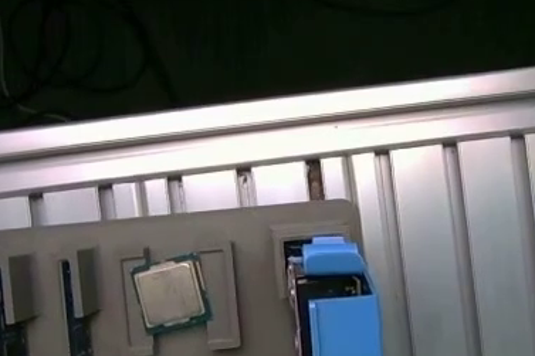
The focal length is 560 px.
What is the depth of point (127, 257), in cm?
30.2
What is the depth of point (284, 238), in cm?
30.6
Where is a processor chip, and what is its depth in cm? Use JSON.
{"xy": [171, 284], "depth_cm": 30.0}
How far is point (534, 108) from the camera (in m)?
0.32
